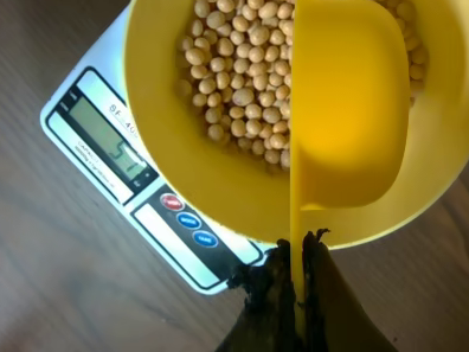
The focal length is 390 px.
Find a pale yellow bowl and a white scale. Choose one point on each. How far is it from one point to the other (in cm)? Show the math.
Pale yellow bowl: pixel (225, 185), depth ≈ 15.4 cm
White scale: pixel (85, 119), depth ≈ 21.3 cm
Offset in the image plane ≈ 9.2 cm
Depth offset = 21.3 − 15.4 = 5.9 cm
Straight-line distance = √(offset in the image plane² + depth offset²) = √(9.2² + 5.9²) = 10.9 cm
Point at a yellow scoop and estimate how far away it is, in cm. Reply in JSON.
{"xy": [349, 103], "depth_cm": 9.1}
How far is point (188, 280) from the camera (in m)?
0.241
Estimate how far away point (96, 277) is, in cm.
27.2
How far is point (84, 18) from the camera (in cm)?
21.4
